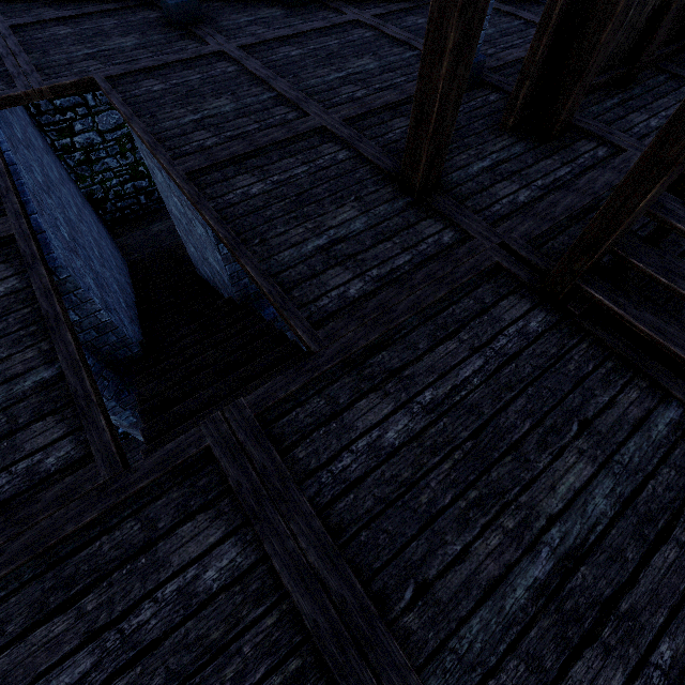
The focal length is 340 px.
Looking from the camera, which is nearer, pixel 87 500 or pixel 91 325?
pixel 87 500

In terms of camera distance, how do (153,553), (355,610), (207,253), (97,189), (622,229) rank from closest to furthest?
(355,610) < (153,553) < (622,229) < (207,253) < (97,189)

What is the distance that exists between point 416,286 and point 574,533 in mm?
2107

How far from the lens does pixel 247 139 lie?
4.35 m

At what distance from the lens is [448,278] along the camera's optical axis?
3176mm

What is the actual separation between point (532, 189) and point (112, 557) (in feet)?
16.7

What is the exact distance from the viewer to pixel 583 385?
8.73 feet

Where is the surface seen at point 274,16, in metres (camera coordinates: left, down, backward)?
(1.36, -6.51, -6.84)

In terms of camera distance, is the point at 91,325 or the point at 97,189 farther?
the point at 97,189

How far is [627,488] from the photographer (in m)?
2.27

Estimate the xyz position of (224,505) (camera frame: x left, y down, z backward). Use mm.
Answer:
(744, 1027, -2154)

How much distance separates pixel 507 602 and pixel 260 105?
6070 mm

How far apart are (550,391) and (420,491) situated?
1.31 m

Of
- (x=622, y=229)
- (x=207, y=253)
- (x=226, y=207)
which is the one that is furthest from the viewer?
(x=207, y=253)

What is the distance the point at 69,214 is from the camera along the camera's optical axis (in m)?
5.94

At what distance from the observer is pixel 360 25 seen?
22.0 ft

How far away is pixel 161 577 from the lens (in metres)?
1.95

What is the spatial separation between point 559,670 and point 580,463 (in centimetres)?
116

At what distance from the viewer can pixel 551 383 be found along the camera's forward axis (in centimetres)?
266

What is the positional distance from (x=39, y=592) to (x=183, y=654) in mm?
899

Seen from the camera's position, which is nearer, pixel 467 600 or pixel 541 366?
pixel 467 600

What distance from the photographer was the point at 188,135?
4434 mm

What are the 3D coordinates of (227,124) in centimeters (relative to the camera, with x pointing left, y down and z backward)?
(154, -292, -460)
